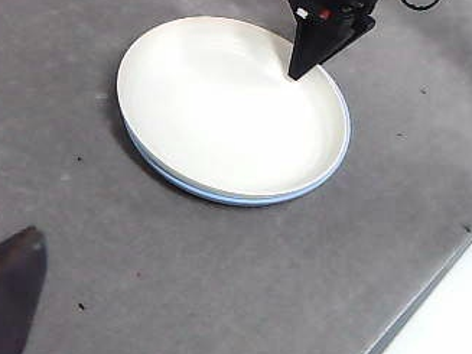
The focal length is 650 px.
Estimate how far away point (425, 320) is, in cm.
50.6
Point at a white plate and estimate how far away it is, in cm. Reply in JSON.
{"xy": [237, 133], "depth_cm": 56.5}
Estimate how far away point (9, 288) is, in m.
0.108
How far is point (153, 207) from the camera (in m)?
0.508
